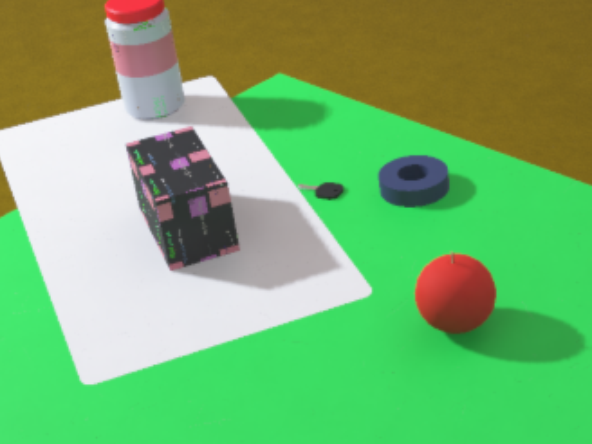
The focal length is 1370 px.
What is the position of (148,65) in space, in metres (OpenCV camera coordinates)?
(-0.163, -0.174, 1.540)

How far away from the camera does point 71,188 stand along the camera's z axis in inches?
57.84

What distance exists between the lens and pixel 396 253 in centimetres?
128.4

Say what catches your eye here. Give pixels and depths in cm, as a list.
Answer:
- box (183, 197): 127.5 cm
- jar (145, 55): 153.3 cm

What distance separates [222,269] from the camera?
4.263 ft

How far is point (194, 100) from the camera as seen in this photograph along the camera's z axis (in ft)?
5.286

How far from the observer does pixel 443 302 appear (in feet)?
3.715

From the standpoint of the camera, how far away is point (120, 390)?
1.166 m

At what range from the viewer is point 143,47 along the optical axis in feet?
5.014

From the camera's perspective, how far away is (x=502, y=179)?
1372mm
